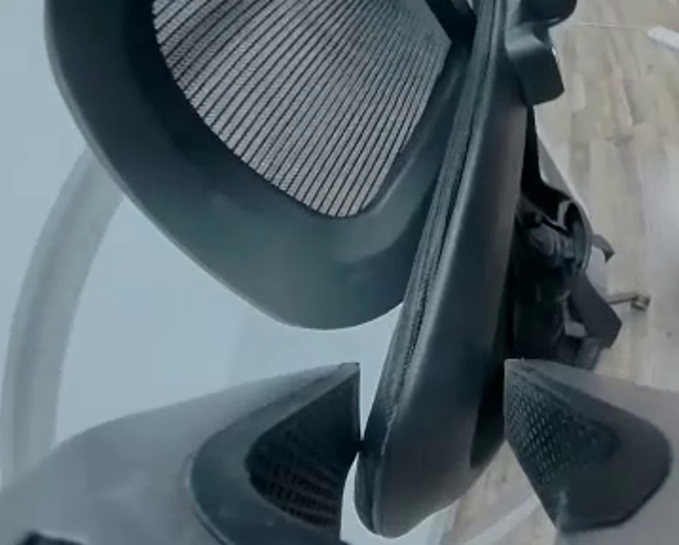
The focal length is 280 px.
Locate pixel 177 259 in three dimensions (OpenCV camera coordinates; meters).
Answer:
(-0.548, -0.031, 0.971)

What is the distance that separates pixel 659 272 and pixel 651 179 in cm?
36.0

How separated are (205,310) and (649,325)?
1.452 meters

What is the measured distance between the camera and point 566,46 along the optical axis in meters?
0.972

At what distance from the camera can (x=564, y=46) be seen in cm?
98.1

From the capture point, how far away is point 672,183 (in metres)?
0.507

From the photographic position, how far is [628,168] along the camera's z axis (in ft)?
2.160

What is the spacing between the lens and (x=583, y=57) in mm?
868

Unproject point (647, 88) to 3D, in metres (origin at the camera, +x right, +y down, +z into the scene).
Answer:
(1.237, -0.746, 0.574)

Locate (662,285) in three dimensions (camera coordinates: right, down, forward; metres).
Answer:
(0.950, 0.091, 0.521)

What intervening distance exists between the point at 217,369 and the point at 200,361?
0.222 ft

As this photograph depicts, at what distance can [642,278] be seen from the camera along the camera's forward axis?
1.918 ft

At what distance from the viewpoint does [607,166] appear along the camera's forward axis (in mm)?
734

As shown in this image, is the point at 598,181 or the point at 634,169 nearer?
the point at 634,169

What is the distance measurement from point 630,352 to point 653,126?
88.2cm

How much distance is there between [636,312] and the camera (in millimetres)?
589

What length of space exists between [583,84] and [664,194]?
30.19 inches

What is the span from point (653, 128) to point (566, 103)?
1.599 feet

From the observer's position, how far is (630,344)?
0.585 metres
